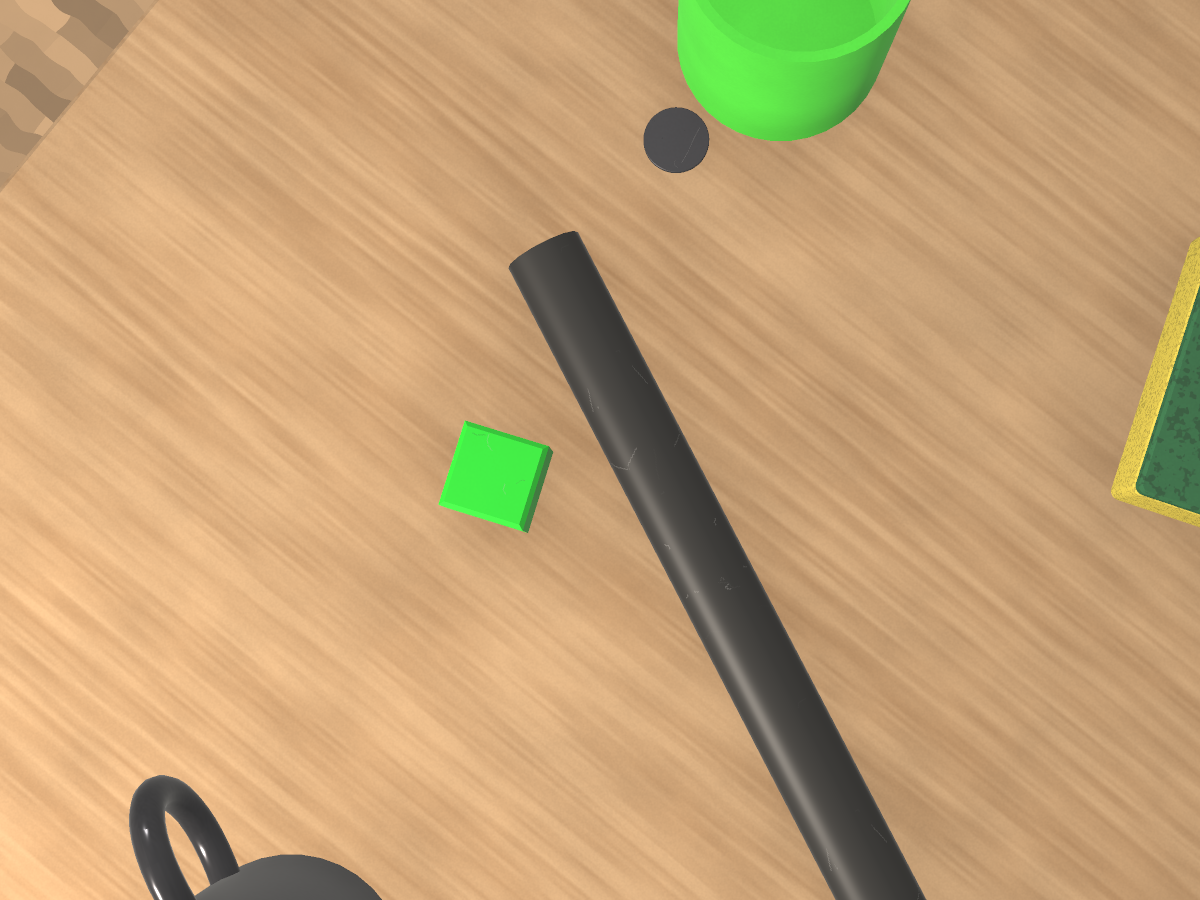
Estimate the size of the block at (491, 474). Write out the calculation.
Physical size ≈ 2.8 cm
Endpoints: (452, 462), (540, 490)
Apparent size = sqrt((540 - 452)^2 + (490 - 462)^2) = 92 px
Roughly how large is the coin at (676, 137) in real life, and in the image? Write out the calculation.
Physical size ≈ 2.1 cm
Endpoints: (676, 107), (676, 172)
Apparent size = 172 - 107 = 65 px
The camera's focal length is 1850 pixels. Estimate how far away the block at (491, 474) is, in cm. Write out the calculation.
Distance = focal length * physical size / apparent size = 1850 * 2.8 / 92 = 56.3 cm
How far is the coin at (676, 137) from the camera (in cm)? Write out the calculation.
Distance = focal length * physical size / apparent size = 1850 * 2.1 / 65 = 59.8 cm
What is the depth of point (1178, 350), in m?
0.565
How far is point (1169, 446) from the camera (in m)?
0.555
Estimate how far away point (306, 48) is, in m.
0.610
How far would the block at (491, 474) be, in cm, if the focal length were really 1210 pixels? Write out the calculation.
Distance = focal length * physical size / apparent size = 1210 * 2.8 / 92 = 36.8 cm
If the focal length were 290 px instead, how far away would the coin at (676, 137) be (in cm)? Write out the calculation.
Distance = focal length * physical size / apparent size = 290 * 2.1 / 65 = 9.4 cm
